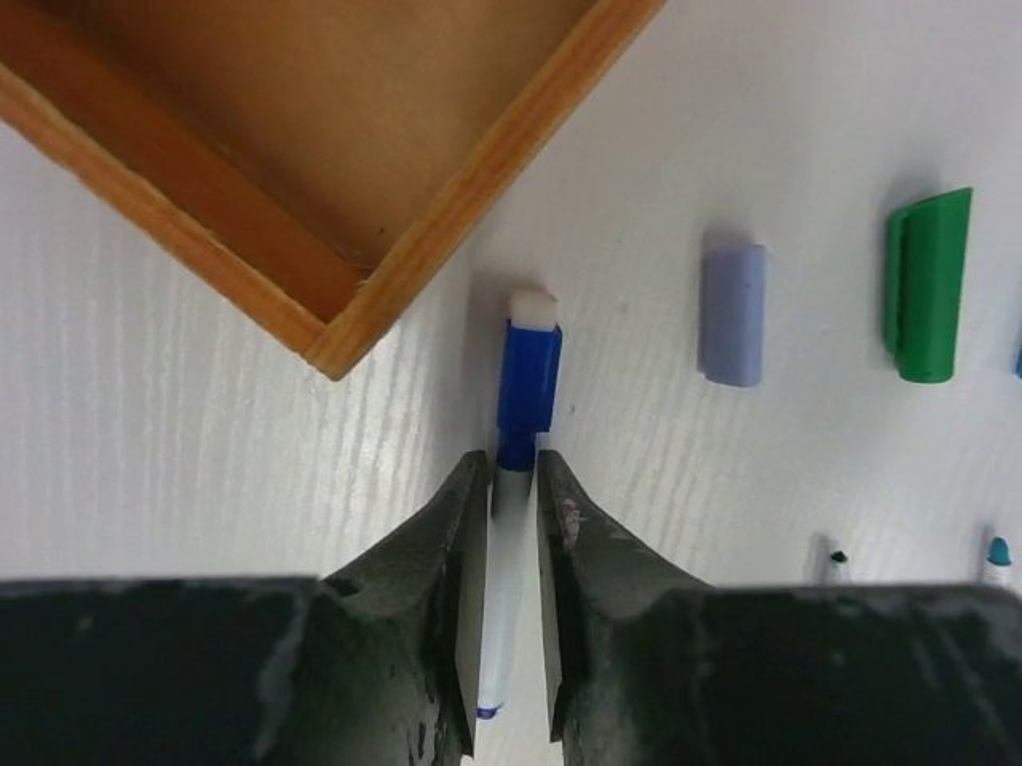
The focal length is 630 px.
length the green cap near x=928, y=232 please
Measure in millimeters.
40 millimeters
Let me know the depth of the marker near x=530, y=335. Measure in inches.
5.2 inches
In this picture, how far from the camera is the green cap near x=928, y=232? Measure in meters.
0.130 meters
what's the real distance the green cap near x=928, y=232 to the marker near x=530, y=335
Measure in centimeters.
8.7 centimeters
